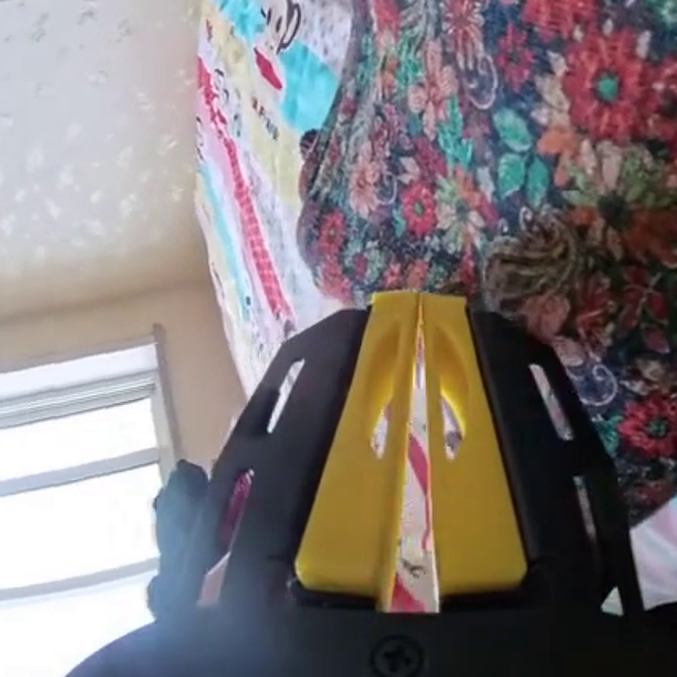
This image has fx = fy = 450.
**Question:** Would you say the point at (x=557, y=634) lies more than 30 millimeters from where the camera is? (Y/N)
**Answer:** Y

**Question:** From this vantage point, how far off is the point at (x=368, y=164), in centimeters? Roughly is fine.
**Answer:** 26

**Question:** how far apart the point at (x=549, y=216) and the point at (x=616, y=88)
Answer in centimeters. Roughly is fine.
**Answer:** 6

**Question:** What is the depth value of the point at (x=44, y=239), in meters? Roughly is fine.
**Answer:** 1.82

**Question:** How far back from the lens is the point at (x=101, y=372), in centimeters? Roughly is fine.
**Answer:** 210

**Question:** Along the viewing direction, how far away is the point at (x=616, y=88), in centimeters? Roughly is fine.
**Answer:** 10

